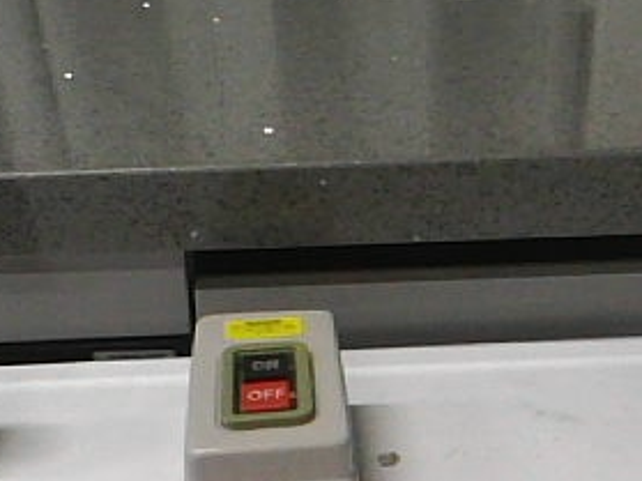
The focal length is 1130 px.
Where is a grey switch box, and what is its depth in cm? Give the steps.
Location: (272, 452)
Endpoints: (187, 441), (351, 435)
Size in pixels = √((351 − 187)² + (441 − 435)²) = 164 px
Physical size ≈ 5.5 cm
Distance from the camera = focal length × physical size / size in pixels = 1130 × 5.5 / 164 = 37.9 cm
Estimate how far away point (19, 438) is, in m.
0.478
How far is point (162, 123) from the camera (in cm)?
55.4
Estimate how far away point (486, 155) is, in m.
0.496
